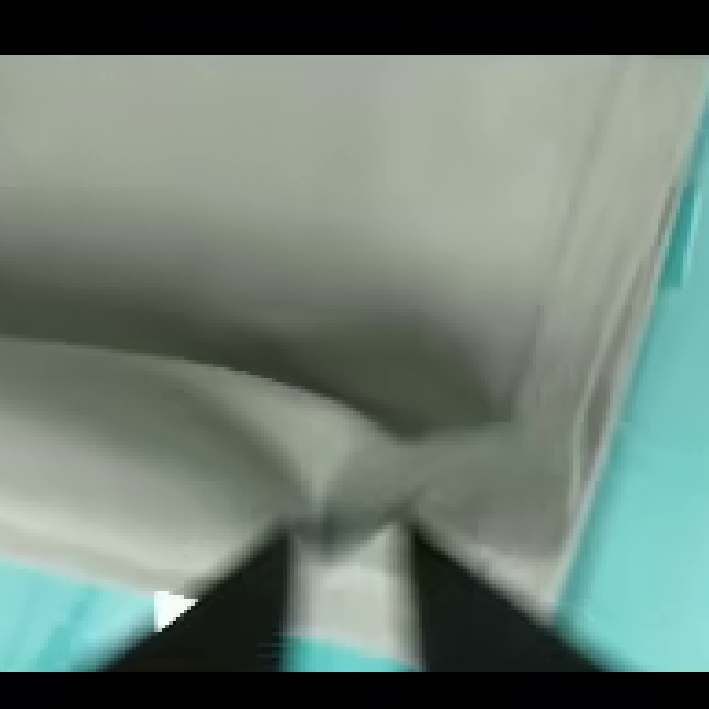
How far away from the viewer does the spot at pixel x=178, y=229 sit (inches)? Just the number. 8.3
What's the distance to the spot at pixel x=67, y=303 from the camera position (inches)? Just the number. 8.4
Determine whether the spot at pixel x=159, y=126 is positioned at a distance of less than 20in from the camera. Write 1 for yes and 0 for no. 1
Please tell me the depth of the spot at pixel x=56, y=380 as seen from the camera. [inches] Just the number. 8.2
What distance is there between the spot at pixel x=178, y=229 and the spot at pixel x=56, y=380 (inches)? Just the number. 1.9
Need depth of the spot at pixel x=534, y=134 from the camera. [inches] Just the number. 8.0
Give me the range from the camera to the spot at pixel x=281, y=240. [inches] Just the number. 8.2
